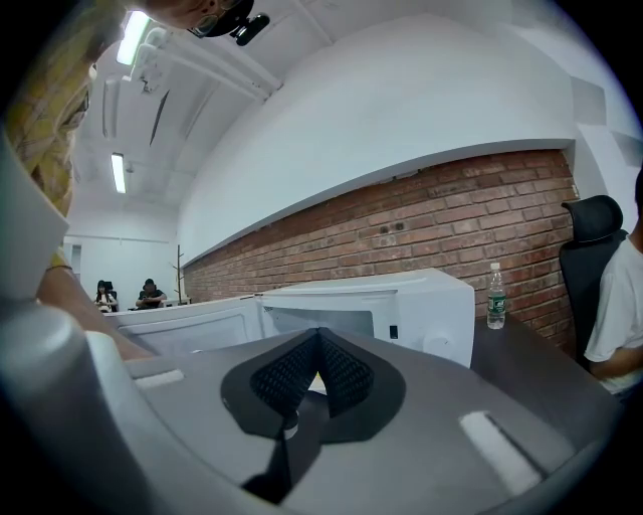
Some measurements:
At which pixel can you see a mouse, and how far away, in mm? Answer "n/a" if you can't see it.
n/a
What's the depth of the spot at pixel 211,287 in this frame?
1770mm.
